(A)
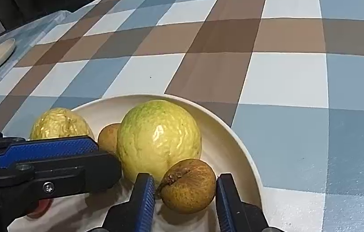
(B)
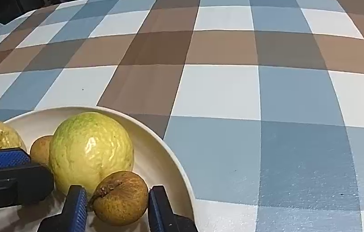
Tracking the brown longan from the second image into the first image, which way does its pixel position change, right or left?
right
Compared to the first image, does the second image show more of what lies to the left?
no
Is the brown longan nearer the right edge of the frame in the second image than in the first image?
no
